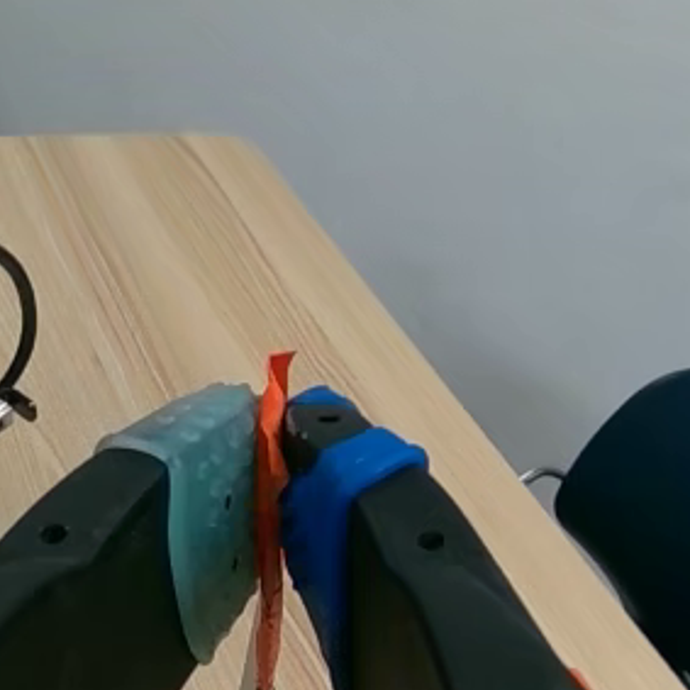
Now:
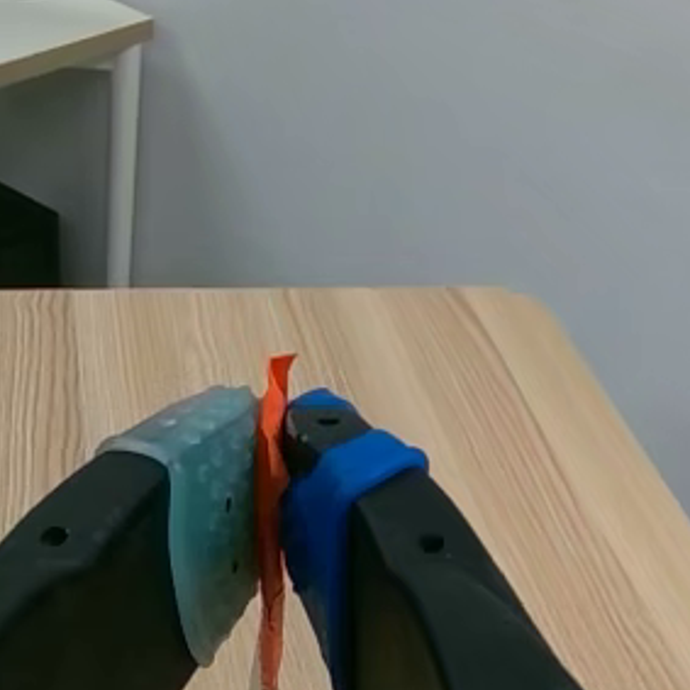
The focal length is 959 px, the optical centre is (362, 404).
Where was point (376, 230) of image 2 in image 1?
[112, 107]
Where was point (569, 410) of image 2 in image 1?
[274, 219]
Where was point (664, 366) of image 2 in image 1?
[371, 209]
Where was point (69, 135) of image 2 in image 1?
out of view
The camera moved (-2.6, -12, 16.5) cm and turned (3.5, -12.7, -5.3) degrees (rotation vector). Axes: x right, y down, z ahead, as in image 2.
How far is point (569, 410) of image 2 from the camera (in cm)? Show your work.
Match in image 1: (274, 219)
Lens distortion: small
Without the rotation = (274, 219) rotated by (-3.5, 12.7, 5.3) degrees = (502, 281)
Shift in y = 281 - 410 = -129 px
Pixels from centre = 281 - 404 = -123 px
Depth = (focal length · move down - pixels from centre · move ahead) / shift = (959 · (-12) - (-123) · 16.5) / (-129) = (-11508 - (-2029.5)) / (-129) = -9478.5 / (-129) = 73.5 cm
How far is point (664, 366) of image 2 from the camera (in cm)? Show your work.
Match in image 1: (371, 209)
Lens distortion: small
Without the rotation = (371, 209) rotated by (-3.5, 12.7, 5.3) degrees = (602, 276)
Shift in y = 276 - 366 = -90 px
Pixels from centre = 276 - 404 = -128 px
Depth = (focal length · move down - pixels from centre · move ahead) / shift = (959 · (-12) - (-128) · 16.5) / (-90) = (-11508 - (-2112)) / (-90) = -9396 / (-90) = 104.4 cm
